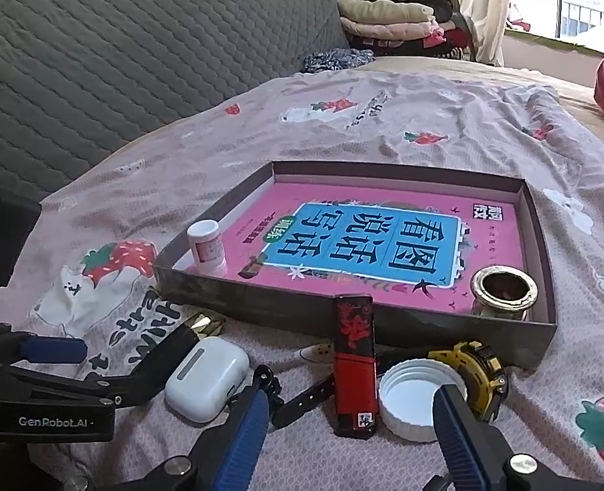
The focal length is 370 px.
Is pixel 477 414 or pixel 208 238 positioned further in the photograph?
pixel 208 238

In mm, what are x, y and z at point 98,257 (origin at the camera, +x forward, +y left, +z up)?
(373, 234, -6)

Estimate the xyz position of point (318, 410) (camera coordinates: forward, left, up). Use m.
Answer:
(0.199, -0.008, -0.096)

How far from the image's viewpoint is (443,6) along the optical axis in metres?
2.051

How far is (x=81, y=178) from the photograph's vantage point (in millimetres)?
653

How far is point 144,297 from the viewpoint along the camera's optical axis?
30.1cm

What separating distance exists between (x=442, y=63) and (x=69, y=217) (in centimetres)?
162.6

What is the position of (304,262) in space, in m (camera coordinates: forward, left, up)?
(0.311, -0.002, -0.014)

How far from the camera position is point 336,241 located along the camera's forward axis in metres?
0.329

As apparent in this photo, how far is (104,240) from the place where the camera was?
0.407 metres

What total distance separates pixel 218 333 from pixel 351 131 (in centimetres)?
45.5

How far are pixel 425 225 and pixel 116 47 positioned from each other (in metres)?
0.837

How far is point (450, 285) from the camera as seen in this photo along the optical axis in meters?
0.258

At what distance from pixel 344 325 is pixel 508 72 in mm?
1626

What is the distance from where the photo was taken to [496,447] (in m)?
0.071

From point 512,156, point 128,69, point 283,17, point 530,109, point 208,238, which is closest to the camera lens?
point 208,238

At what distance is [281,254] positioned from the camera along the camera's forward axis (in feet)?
1.072

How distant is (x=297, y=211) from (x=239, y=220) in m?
0.064

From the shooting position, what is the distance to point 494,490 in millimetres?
57

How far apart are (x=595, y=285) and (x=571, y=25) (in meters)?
3.677

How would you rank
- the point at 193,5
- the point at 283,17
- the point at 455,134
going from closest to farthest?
the point at 455,134 < the point at 193,5 < the point at 283,17

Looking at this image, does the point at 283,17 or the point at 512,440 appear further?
the point at 283,17
